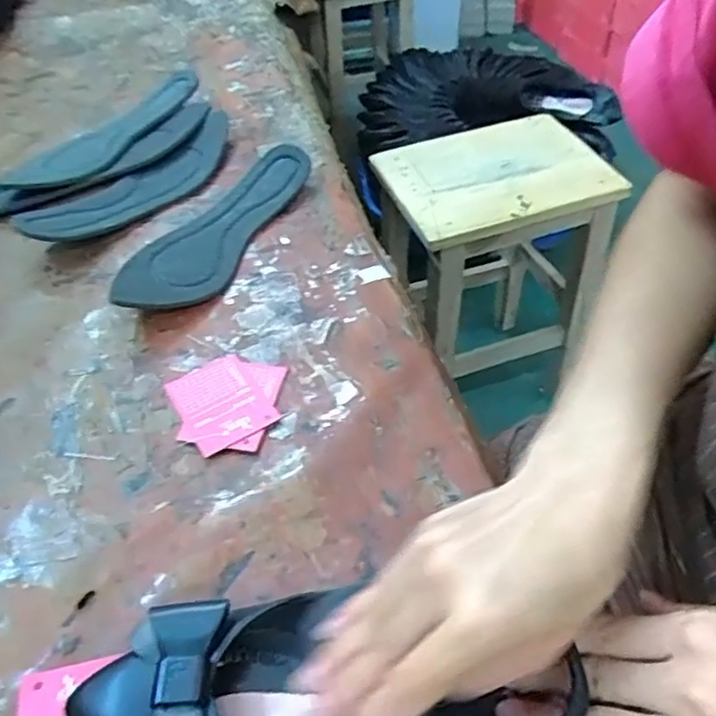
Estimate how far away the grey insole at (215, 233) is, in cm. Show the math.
Endpoints: (117, 305), (309, 157)
True size ≈ 21.1 cm
Apparent size = √((309 - 117)² + (305 - 157)²) = 242 px
Focal length ≈ 620 px
Distance from the camera = focal length · true size / apparent size = 620 · 21.1 / 242 = 54.1 cm
